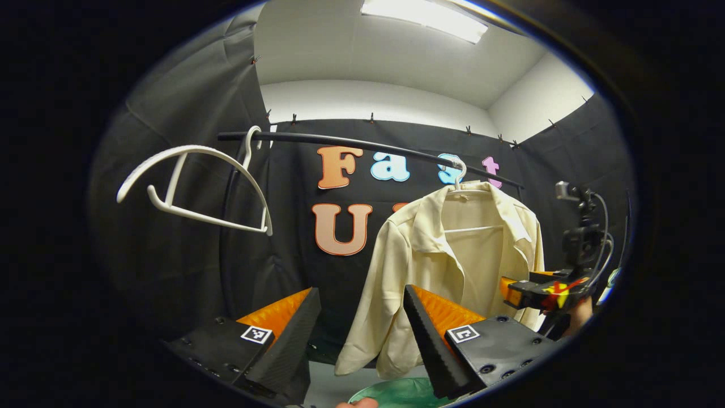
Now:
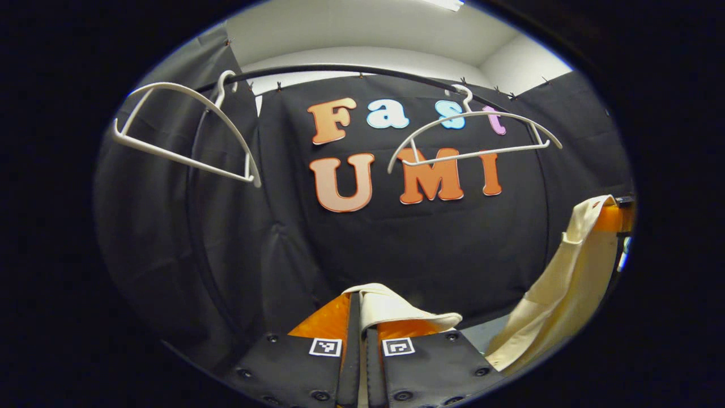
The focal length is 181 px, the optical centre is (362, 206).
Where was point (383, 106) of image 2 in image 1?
[387, 157]
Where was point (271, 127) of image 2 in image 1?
[281, 163]
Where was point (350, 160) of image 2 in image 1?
[350, 208]
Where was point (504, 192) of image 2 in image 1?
hidden
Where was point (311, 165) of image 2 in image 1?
[314, 208]
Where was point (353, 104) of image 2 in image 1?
[360, 152]
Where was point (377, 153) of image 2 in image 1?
[375, 205]
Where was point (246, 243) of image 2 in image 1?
[243, 270]
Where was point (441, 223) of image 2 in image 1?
hidden
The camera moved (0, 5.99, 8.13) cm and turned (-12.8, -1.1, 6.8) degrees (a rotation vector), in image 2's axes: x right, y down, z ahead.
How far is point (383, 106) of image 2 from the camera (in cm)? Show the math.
In image 1: (387, 157)
Lens distortion: too large to triangulate
Depth by eye: about 86.0 cm
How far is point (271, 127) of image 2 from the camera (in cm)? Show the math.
In image 1: (281, 163)
Lens distortion: too large to triangulate
Depth by eye: about 89.2 cm
